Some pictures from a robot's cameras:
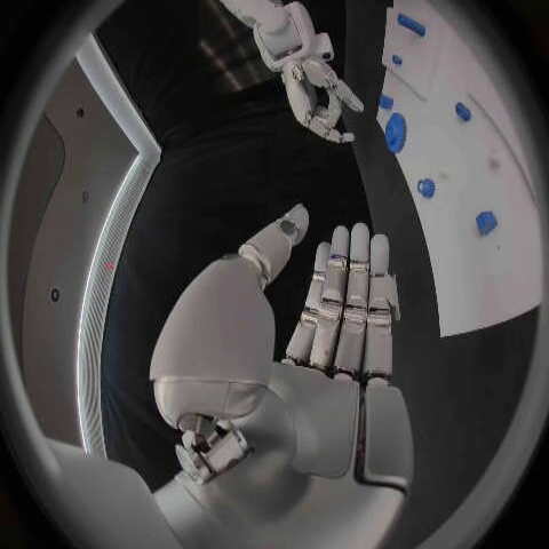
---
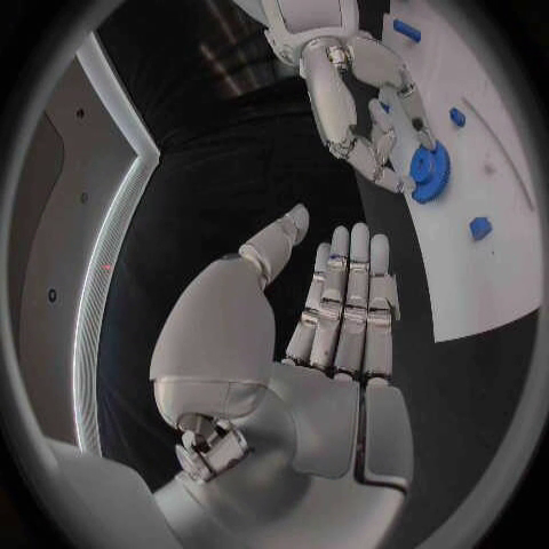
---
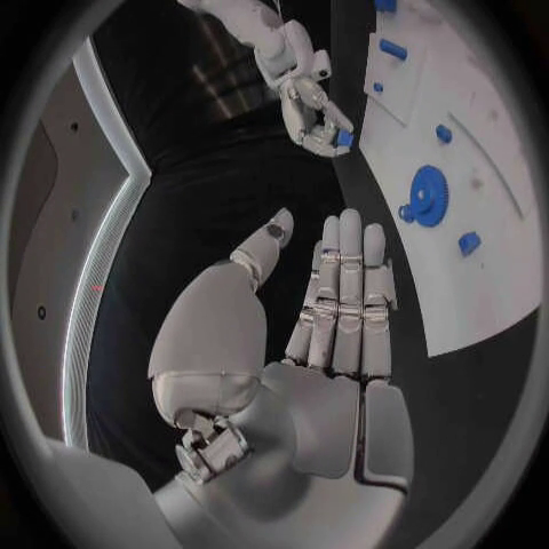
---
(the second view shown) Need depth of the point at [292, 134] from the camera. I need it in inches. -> 44.2
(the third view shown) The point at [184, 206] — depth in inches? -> 41.1
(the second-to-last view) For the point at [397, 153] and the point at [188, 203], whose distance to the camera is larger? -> point at [188, 203]
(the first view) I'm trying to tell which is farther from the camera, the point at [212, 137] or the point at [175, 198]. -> point at [212, 137]
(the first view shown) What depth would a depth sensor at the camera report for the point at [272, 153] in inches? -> 39.6
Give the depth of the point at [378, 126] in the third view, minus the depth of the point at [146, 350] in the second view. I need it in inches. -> -16.9
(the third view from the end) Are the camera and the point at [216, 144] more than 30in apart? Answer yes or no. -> Yes.
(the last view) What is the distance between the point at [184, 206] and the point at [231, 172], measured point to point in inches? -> 17.3
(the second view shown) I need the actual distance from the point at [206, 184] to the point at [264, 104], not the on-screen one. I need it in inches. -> 36.1
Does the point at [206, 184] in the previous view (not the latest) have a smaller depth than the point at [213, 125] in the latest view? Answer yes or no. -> Yes.
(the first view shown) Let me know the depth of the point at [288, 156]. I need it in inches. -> 38.5
